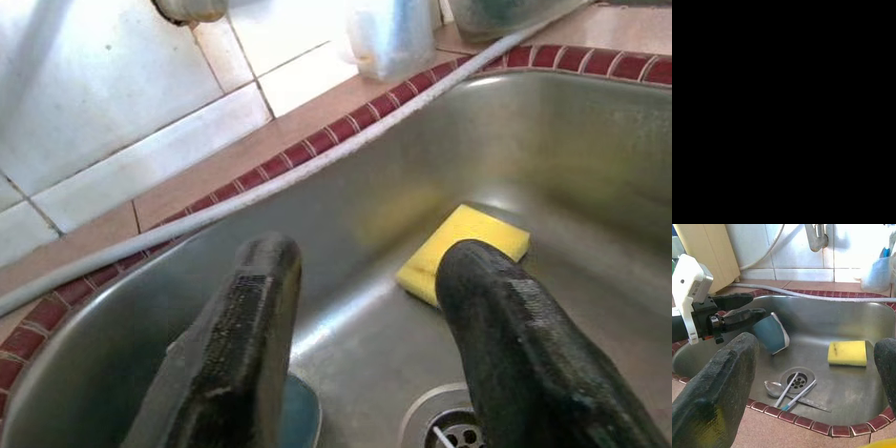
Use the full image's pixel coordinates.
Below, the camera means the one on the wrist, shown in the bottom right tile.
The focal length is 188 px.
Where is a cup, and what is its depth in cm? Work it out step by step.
Position in the image: (771, 333)
Opposite edges: (761, 342), (783, 327)
Span in the image = sqrt((783 - 761)**2 + (342 - 327)**2) = 27 px
Physical span ~ 6.9 cm
Distance from the camera = focal length * physical span / span in the image = 188 * 6.9 / 27 = 48.0 cm
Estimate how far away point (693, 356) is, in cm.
39.3
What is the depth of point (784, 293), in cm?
51.7
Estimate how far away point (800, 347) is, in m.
0.558
